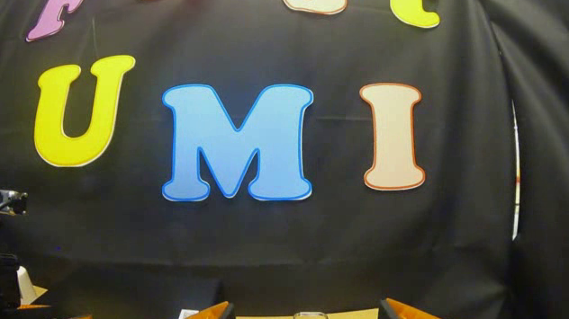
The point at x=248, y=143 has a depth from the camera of 24 inches.
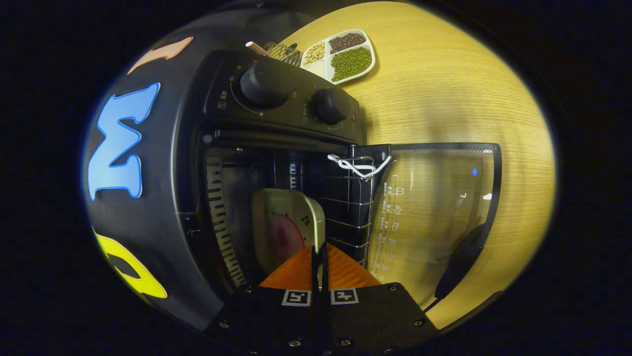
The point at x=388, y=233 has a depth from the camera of 7 inches.
